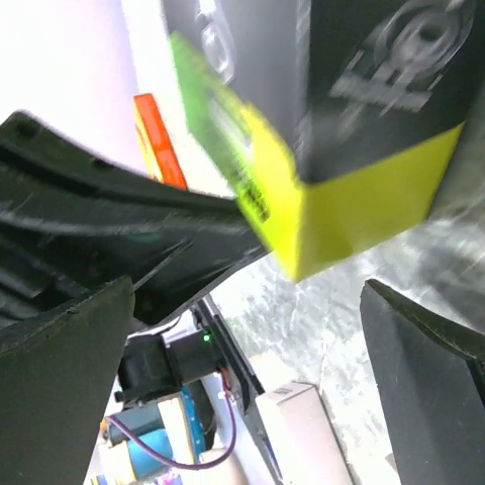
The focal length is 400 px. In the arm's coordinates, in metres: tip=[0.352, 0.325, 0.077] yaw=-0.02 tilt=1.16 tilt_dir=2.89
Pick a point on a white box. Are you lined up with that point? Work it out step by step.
White box: at (307, 454)
Where the gripper would land, going straight down: (381, 246)
Error right in the picture ≈ 0.000 m
Error up in the picture ≈ -0.174 m
Picture right, in the arm's axes = (cos(yaw), sin(yaw)) = (cos(-0.02), sin(-0.02)) = (1.000, -0.020)
Picture up, in the arm's axes = (-sin(yaw), cos(yaw)) = (0.020, 1.000)
Move = error right · picture right + error up · picture up = 0.000 · (1.000, -0.020) + (-0.174) · (0.020, 1.000) = (-0.003, -0.174) m
New position = tip + move = (0.352, 0.325) + (-0.003, -0.174) = (0.349, 0.151) m
Distance to move = √((-0.003)² + (-0.174)²) = 0.174 m
Lined up (within 0.02 m)? 0.174 ≥ 0.02, so no
